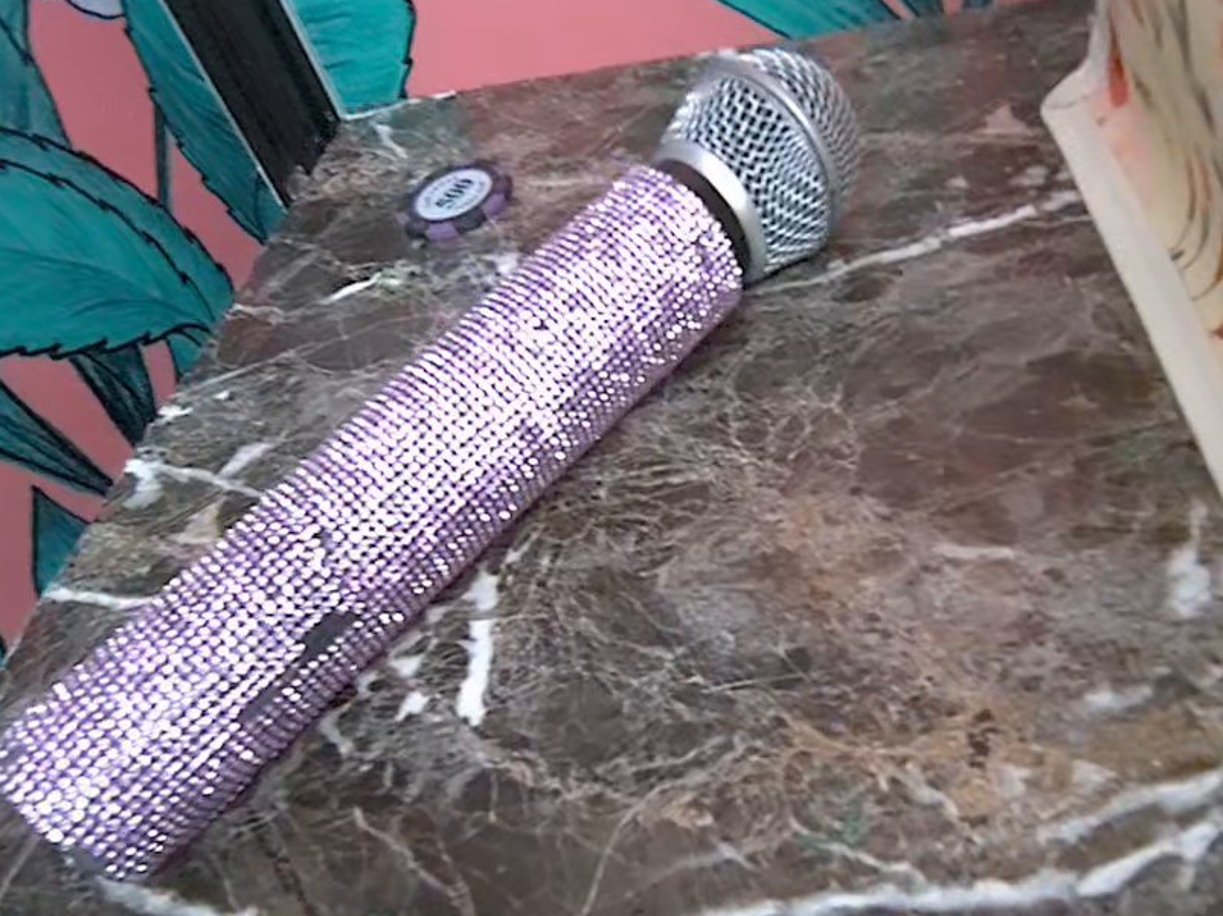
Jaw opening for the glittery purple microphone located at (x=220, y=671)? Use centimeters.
That'd be about 3.9 centimeters.

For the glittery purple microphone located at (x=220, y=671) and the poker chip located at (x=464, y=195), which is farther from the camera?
The poker chip, it's more distant.

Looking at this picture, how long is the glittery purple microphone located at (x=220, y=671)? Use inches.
Approximately 9.2 inches.

